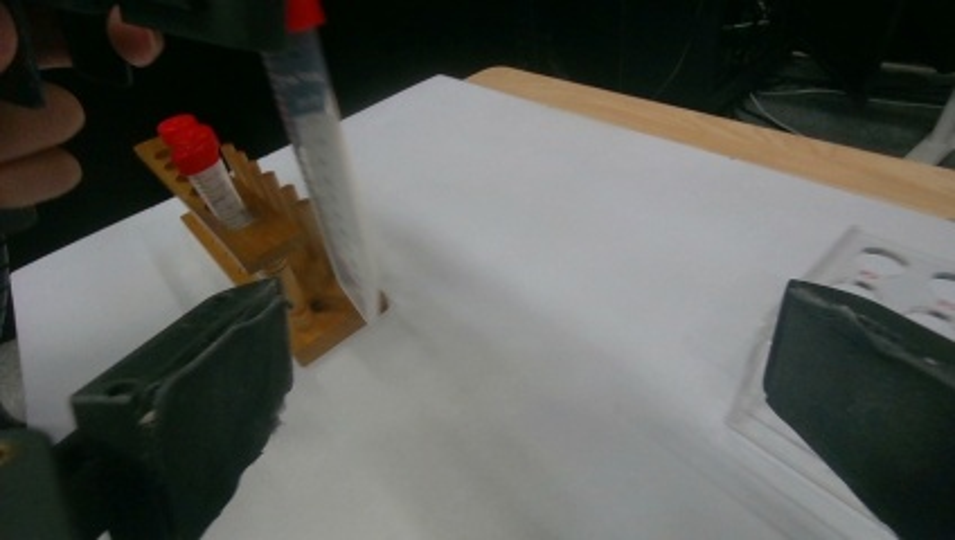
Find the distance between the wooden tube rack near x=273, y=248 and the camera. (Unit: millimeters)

In this image, the depth of the wooden tube rack near x=273, y=248 is roughly 253 millimeters.

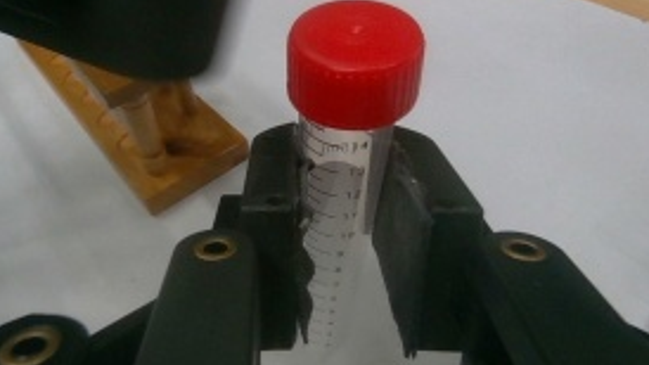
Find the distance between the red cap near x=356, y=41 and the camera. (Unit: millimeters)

In this image, the depth of the red cap near x=356, y=41 is roughly 64 millimeters.

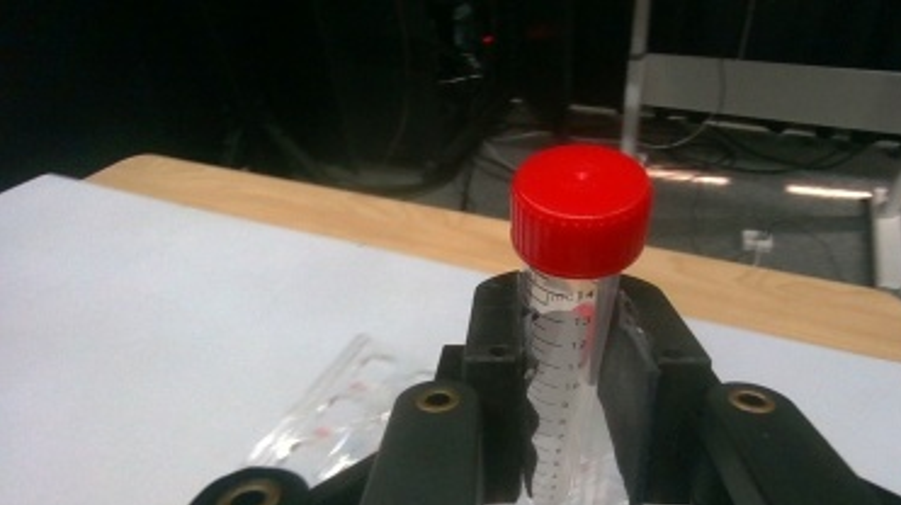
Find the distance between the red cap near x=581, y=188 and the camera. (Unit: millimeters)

In this image, the depth of the red cap near x=581, y=188 is roughly 64 millimeters.

